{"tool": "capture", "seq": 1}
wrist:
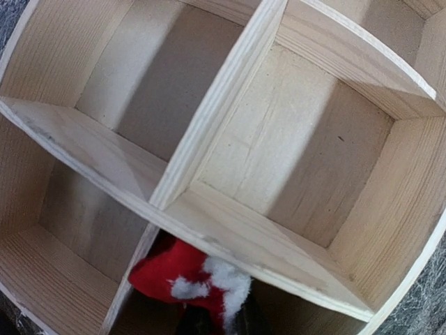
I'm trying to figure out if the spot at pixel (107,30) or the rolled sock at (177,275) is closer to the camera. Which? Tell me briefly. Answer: Pretty sure it's the rolled sock at (177,275).
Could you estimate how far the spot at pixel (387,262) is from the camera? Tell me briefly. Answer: Somewhere near 6.2 centimetres.
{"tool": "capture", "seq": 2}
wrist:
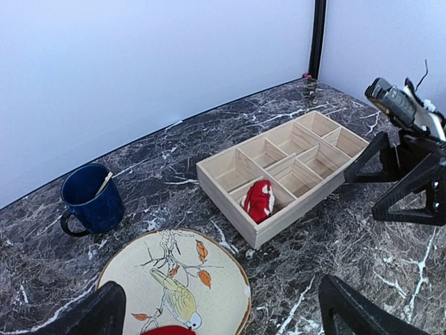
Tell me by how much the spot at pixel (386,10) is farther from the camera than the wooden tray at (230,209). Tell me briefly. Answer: Close to 14.0 centimetres.
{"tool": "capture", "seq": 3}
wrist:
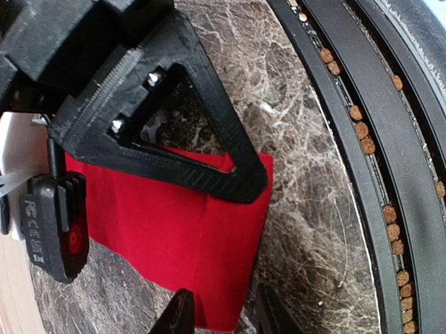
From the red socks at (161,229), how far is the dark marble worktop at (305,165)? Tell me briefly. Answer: It comes to 8.5 centimetres.
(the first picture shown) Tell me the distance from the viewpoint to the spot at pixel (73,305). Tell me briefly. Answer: The camera is 8.4 centimetres from the spot at pixel (73,305).
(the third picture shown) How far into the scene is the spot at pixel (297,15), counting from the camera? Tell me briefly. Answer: Looks like 12.5 centimetres.
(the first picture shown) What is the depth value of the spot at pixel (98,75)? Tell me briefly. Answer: Somewhere near 10.5 centimetres.
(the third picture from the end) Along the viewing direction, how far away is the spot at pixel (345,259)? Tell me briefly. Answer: Close to 8.6 centimetres.
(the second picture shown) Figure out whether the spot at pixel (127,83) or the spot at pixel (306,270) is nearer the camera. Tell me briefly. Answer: The spot at pixel (306,270) is the nearer one.
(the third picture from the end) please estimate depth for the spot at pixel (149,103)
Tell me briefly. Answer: 10.4 centimetres.
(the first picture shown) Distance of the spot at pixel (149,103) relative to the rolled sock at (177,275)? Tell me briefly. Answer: I'd say 7.7 centimetres.
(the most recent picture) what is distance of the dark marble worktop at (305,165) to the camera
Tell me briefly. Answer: It's 11.3 centimetres away.
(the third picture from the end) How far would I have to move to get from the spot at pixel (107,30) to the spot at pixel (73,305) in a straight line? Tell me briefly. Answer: My estimate is 13.2 centimetres.
